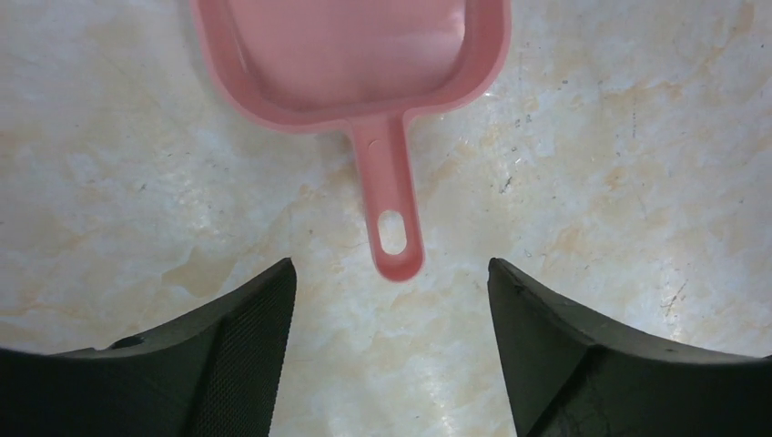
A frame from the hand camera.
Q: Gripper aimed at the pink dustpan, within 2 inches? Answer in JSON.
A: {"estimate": true}
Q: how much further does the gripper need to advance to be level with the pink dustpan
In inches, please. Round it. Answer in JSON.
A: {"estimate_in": 4}
